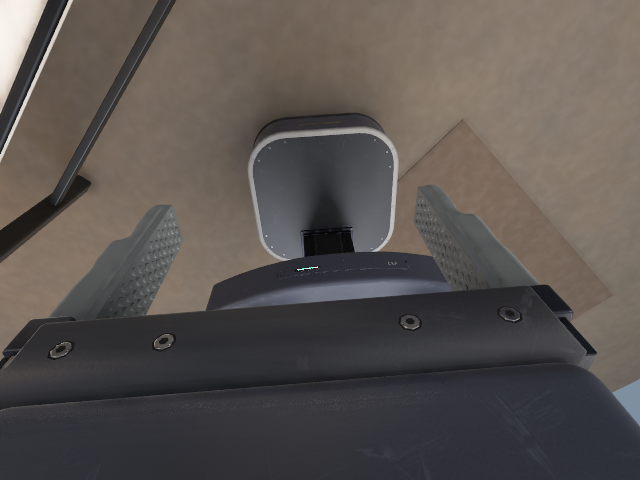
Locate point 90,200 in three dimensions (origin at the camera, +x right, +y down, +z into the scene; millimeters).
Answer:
(-905, -156, 1367)

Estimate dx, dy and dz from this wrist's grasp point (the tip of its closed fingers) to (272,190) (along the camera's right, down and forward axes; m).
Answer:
(-0.142, -0.147, 0.953)

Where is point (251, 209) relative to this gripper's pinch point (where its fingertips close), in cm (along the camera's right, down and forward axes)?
(-27.1, -11.3, 126.4)

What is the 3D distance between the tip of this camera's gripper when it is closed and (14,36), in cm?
52.1

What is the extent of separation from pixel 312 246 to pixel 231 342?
1063 mm

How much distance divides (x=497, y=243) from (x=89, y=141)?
1.217 metres

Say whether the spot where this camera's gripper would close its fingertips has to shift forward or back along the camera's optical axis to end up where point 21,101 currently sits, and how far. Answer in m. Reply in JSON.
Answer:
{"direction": "forward", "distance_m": 0.300}

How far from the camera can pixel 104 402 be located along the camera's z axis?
2.37 inches

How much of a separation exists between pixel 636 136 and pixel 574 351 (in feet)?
5.909

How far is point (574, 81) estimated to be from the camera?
1.227 m

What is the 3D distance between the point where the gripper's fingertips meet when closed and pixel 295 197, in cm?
98.1

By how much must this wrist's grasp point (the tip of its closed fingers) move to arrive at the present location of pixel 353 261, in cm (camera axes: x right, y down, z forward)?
(6.5, 4.7, 40.3)

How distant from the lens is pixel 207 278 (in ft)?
5.269

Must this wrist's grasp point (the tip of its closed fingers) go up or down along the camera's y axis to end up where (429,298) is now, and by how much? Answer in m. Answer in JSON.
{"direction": "down", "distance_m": 0.025}

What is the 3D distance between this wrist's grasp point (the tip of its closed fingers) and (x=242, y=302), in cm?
40.6

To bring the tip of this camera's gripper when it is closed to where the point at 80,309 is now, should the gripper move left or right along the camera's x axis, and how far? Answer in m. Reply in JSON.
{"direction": "left", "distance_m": 0.058}

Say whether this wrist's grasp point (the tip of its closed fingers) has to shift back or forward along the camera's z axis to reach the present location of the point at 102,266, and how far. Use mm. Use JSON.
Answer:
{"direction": "back", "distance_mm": 46}

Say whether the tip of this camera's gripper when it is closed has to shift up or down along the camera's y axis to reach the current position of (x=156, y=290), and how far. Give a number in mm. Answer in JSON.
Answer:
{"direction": "down", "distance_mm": 32}

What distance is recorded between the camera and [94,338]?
2.85 inches

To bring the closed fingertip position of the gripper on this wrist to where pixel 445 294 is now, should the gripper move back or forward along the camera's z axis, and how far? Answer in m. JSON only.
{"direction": "back", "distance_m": 0.085}
